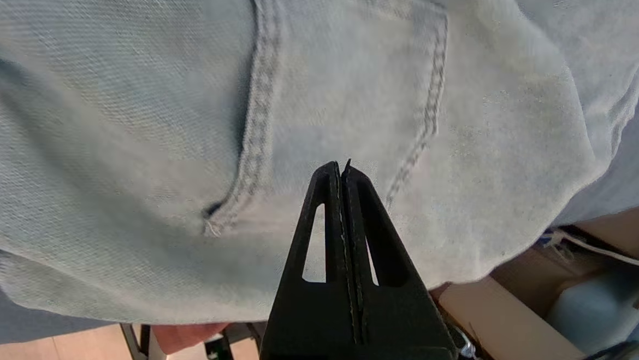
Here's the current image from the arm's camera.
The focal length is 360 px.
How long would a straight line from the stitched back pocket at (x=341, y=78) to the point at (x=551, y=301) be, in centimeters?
Just about 136.2 centimeters.
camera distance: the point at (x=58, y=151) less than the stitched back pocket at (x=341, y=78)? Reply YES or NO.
YES
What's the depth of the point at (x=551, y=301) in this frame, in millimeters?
1209 millimeters or so.
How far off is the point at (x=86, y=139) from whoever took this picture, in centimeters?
It's about 12.6 centimeters away.
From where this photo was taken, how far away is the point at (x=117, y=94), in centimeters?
It's roughly 11.5 centimeters from the lens.
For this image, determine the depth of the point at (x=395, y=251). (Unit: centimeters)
9.3 centimeters, roughly.
